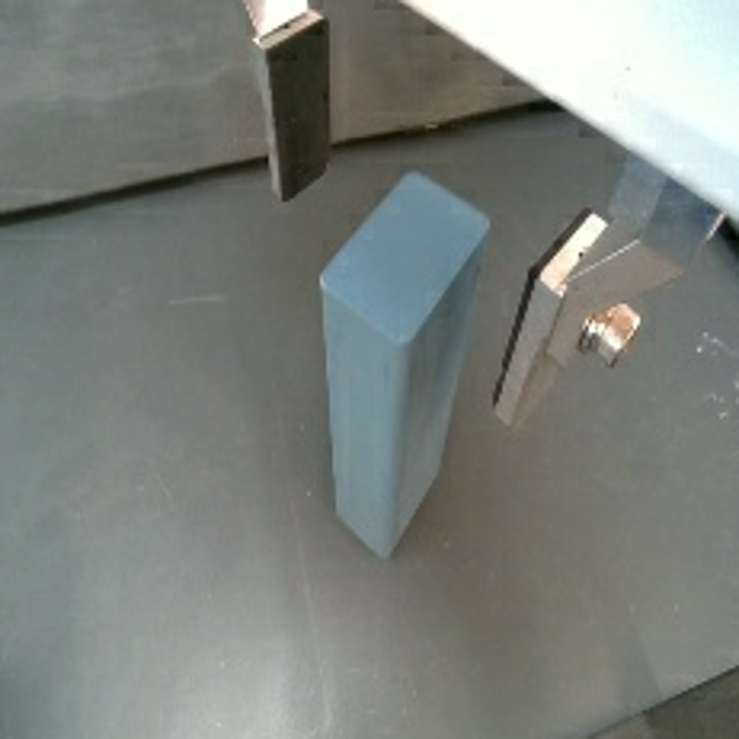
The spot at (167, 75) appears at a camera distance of 27.0 centimeters.
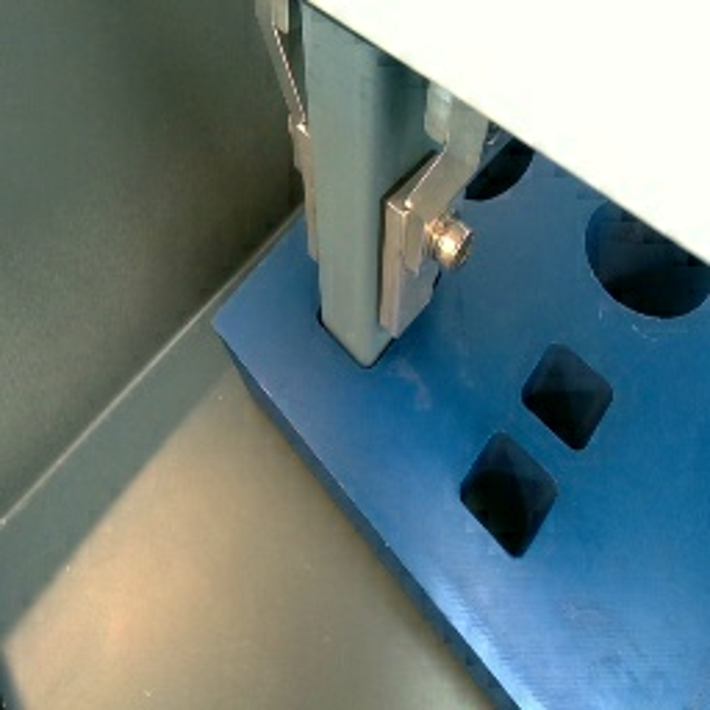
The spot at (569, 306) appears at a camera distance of 14.9 centimeters.
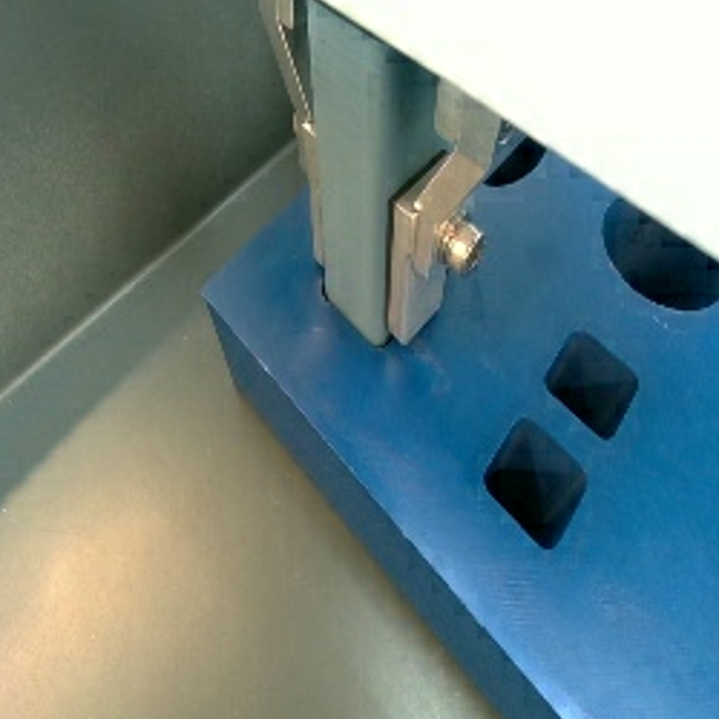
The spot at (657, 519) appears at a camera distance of 12.0 centimeters.
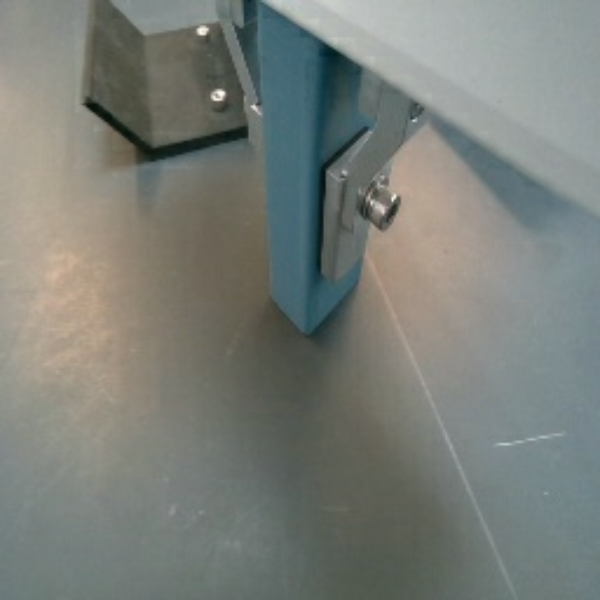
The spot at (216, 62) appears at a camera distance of 26.9 centimeters.
